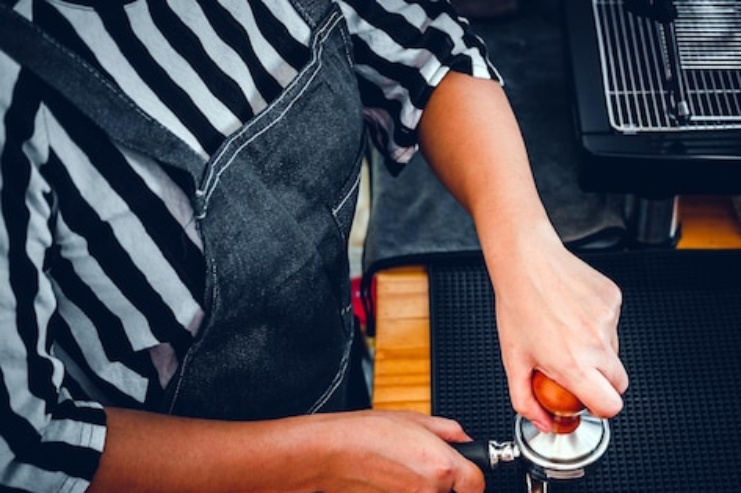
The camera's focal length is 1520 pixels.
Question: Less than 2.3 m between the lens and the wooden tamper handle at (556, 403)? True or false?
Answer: True

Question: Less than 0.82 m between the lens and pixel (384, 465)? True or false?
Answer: False

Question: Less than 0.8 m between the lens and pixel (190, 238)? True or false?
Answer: False

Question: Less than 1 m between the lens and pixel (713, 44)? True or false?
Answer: False

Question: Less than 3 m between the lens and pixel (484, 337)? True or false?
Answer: True

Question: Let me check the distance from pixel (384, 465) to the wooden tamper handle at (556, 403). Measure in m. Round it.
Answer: 0.15 m

